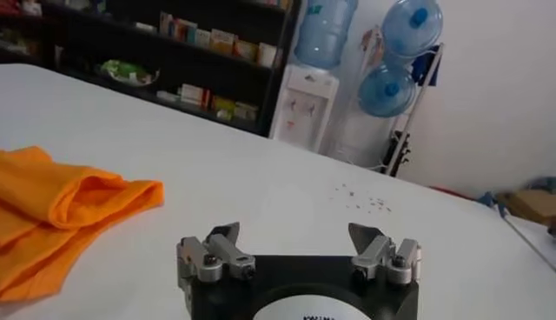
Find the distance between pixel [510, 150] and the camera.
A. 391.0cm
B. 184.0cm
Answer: B
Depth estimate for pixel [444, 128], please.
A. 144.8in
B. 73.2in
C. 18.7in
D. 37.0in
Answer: B
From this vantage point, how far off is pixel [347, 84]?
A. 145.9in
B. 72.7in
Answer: B
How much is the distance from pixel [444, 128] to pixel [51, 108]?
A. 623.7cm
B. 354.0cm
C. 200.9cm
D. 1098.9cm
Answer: C
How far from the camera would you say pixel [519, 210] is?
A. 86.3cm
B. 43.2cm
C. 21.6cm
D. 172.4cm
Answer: D
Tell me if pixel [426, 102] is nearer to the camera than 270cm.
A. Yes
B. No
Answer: A
